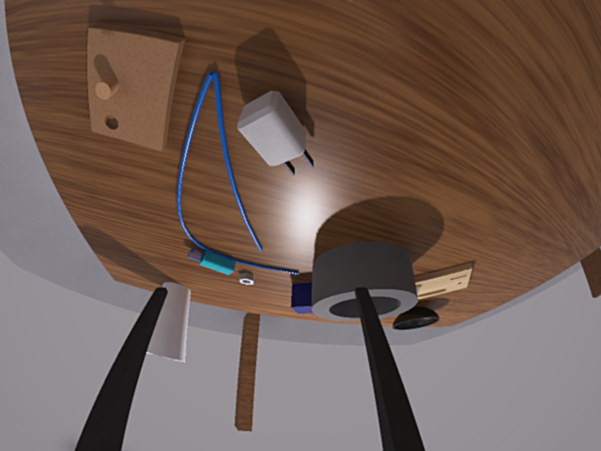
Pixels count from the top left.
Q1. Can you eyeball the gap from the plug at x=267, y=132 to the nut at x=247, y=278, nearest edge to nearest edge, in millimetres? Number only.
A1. 180

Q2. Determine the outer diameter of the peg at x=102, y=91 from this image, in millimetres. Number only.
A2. 11

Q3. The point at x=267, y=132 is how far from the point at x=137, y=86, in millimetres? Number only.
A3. 77

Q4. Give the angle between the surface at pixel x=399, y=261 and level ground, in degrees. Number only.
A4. 90

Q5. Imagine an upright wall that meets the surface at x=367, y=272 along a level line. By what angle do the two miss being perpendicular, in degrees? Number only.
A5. 90

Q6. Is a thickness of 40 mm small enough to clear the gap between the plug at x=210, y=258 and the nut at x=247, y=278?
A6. No.

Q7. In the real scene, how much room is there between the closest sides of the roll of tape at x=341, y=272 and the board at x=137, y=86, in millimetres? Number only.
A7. 172

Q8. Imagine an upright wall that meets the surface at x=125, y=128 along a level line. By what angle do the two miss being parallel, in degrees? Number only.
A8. 90

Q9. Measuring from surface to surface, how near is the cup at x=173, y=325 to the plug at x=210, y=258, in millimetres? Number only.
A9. 123

